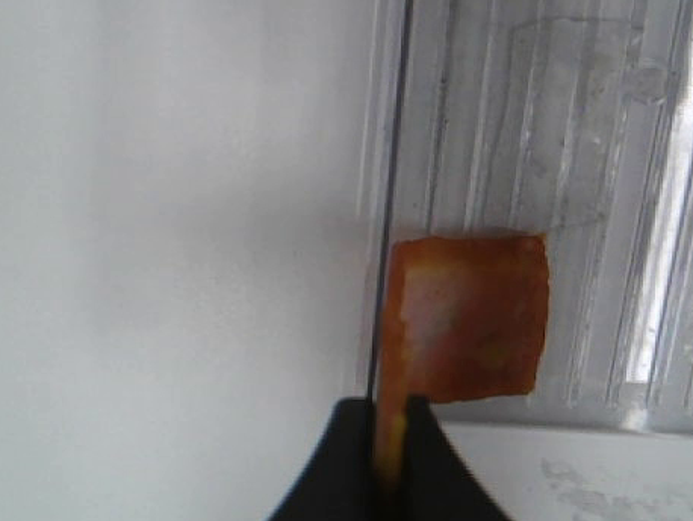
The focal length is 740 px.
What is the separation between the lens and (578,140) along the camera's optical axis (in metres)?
0.182

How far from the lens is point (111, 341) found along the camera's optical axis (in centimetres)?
19.1

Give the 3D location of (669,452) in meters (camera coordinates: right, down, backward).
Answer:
(0.089, 0.053, -0.204)

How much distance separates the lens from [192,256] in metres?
0.186

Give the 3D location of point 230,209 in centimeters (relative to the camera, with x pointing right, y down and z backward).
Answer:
(-2.8, -1.2, -18.3)

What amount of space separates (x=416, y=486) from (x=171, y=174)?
0.378 feet

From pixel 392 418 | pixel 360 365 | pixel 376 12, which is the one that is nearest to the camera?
pixel 392 418

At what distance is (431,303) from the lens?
18.5 cm

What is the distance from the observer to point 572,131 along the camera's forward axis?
182 millimetres

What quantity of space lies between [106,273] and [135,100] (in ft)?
0.140

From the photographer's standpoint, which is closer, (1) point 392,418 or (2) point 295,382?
(1) point 392,418

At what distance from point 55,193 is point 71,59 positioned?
0.031 meters

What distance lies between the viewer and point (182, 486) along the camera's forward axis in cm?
20.2

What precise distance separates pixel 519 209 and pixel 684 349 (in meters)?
0.060

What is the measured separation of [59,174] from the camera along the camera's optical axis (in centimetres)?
18.0

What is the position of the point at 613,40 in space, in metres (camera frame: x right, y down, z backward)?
(0.064, -0.052, -0.176)

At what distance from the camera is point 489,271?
7.27 inches

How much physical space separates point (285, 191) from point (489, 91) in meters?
0.055

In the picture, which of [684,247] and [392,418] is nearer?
[392,418]

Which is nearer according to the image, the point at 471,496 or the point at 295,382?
the point at 471,496

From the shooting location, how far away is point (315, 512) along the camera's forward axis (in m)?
0.084

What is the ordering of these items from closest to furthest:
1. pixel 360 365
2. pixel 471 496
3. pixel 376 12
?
pixel 471 496 < pixel 376 12 < pixel 360 365

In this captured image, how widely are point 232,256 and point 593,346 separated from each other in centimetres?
9.7
